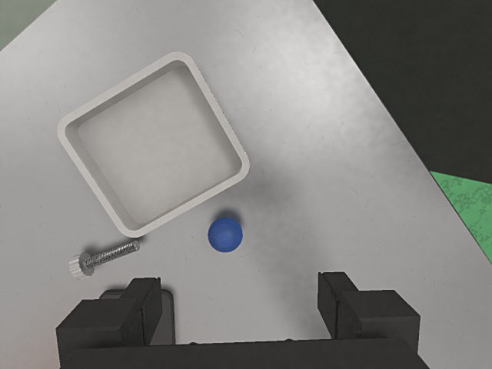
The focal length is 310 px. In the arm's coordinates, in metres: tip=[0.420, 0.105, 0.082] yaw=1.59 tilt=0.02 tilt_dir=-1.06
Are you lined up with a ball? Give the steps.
Ball: pixel (225, 234)
Where the gripper would land: (240, 219)
Error right in the picture ≈ -0.013 m
Error up in the picture ≈ -0.005 m
Picture right, in the arm's axes = (cos(yaw), sin(yaw)) = (cos(1.59), sin(1.59)) = (-0.019, 1.000)
Picture up, in the arm's axes = (-sin(yaw), cos(yaw)) = (-1.000, -0.019)
Move = error right × picture right + error up × picture up = -0.013 × (-0.019, 1.000) + (-0.005) × (-1.000, -0.019) = (0.005, -0.013) m
Target = tip + move = (0.420, 0.105) + (0.005, -0.013) = (0.425, 0.092) m
Distance to move = √(0.005² + (-0.013)²) = 0.014 m
Lined up (within 0.02 m)? 0.014 < 0.02, so yes
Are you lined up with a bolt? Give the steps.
Bolt: pixel (88, 262)
Where the gripper would land: (240, 219)
Error right in the picture ≈ -0.145 m
Error up in the picture ≈ -0.033 m
Picture right, in the arm's axes = (cos(yaw), sin(yaw)) = (cos(1.59), sin(1.59)) = (-0.019, 1.000)
Picture up, in the arm's axes = (-sin(yaw), cos(yaw)) = (-1.000, -0.019)
Move = error right × picture right + error up × picture up = -0.145 × (-0.019, 1.000) + (-0.033) × (-1.000, -0.019) = (0.036, -0.144) m
Target = tip + move = (0.420, 0.105) + (0.036, -0.144) = (0.456, -0.039) m
Distance to move = √(0.036² + (-0.144)²) = 0.148 m
Lined up (within 0.02 m)? 0.148 ≥ 0.02, so no
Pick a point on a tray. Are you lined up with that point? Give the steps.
Tray: pixel (154, 145)
Where the gripper would land: (240, 219)
Error right in the picture ≈ -0.078 m
Error up in the picture ≈ 0.074 m
Picture right, in the arm's axes = (cos(yaw), sin(yaw)) = (cos(1.59), sin(1.59)) = (-0.019, 1.000)
Picture up, in the arm's axes = (-sin(yaw), cos(yaw)) = (-1.000, -0.019)
Move = error right × picture right + error up × picture up = -0.078 × (-0.019, 1.000) + 0.074 × (-1.000, -0.019) = (-0.073, -0.079) m
Target = tip + move = (0.420, 0.105) + (-0.073, -0.079) = (0.347, 0.026) m
Distance to move = √((-0.073)² + (-0.079)²) = 0.108 m
Lined up (within 0.02 m)? 0.108 ≥ 0.02, so no
